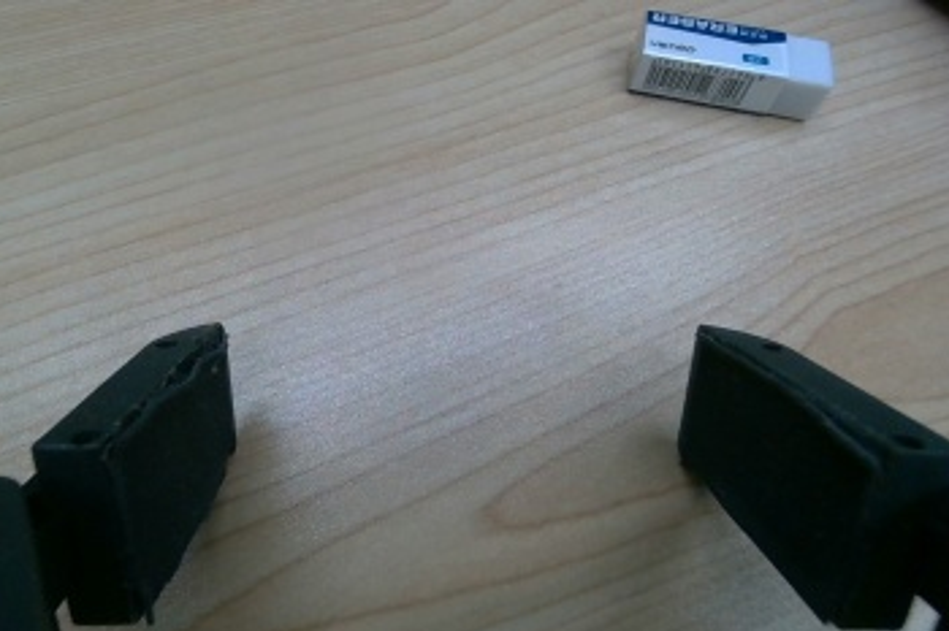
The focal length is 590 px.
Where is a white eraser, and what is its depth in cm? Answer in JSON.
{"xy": [728, 63], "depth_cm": 13.4}
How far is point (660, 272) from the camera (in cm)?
12.1
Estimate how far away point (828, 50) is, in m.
0.137
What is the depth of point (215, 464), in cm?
8.4
